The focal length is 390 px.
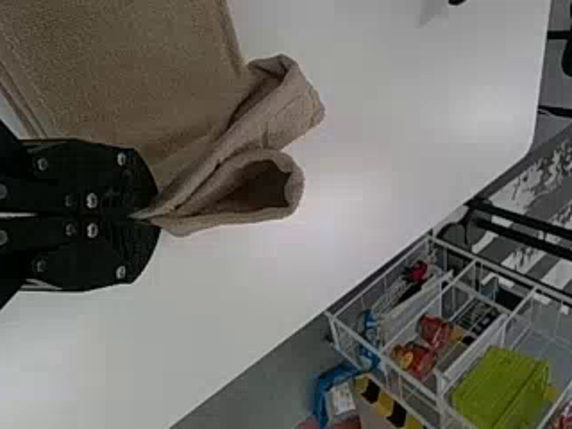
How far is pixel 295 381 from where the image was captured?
195.7 centimetres

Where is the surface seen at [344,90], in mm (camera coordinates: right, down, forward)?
(65, -139, 431)

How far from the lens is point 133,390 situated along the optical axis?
0.40 meters

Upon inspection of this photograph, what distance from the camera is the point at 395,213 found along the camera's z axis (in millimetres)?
563

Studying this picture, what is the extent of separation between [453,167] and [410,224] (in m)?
0.12

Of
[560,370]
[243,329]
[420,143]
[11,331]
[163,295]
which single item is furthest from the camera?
[560,370]

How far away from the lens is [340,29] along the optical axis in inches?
15.76

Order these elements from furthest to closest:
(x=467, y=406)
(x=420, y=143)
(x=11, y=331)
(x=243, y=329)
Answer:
(x=467, y=406) → (x=420, y=143) → (x=243, y=329) → (x=11, y=331)

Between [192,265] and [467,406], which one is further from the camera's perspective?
[467,406]

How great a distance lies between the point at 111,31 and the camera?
0.28 m

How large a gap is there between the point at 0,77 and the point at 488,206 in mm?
2241

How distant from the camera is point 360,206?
0.51 metres

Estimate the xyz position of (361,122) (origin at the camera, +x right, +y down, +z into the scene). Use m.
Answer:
(0.091, -0.110, 0.464)

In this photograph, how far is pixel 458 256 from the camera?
2170mm

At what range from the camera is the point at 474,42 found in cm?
53.8

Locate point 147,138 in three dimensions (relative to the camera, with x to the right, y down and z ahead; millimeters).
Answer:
(-114, -62, 319)

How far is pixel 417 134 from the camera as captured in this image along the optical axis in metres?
0.53

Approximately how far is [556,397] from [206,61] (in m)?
1.68

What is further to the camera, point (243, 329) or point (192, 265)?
point (243, 329)

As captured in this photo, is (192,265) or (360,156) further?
(360,156)

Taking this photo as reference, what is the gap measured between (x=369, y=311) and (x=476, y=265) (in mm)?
662

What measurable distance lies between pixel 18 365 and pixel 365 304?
5.906ft

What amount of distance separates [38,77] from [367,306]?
6.232 feet
